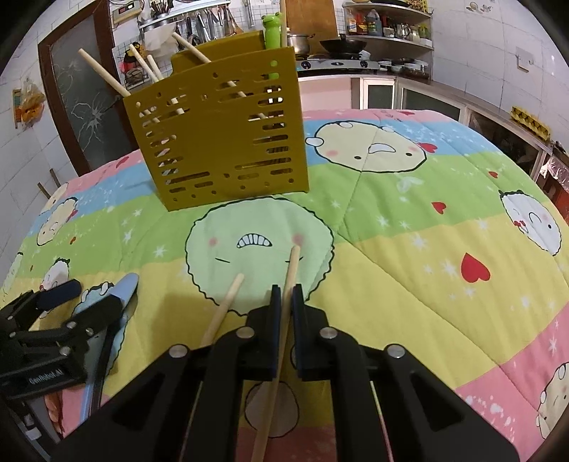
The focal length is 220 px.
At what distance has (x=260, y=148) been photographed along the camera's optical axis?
17.3 centimetres

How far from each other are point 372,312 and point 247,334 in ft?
0.244

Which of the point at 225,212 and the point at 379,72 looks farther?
the point at 379,72

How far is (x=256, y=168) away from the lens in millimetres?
186

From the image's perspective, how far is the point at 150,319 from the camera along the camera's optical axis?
124mm

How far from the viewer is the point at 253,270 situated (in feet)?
0.477

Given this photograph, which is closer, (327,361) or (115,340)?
(327,361)

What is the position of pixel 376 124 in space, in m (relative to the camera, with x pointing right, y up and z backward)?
(0.139, 0.165, -0.284)

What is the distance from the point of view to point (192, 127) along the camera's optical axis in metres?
0.156

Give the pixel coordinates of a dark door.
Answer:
(78,95)

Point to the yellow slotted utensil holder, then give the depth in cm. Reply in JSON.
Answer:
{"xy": [217, 141], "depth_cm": 16.6}

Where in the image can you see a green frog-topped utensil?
(271, 21)

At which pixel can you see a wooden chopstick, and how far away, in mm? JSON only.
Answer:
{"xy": [291, 269], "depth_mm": 141}

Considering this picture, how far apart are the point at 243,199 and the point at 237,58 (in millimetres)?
128

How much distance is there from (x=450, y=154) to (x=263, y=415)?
1.079 feet

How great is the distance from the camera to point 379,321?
0.109 meters

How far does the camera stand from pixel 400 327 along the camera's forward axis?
0.103m

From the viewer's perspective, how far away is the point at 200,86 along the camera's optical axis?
13.2 centimetres

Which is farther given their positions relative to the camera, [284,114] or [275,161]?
[275,161]

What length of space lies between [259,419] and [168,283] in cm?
11.2

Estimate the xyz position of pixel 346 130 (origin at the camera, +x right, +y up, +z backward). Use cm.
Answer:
(8.6, 14.4, -27.5)
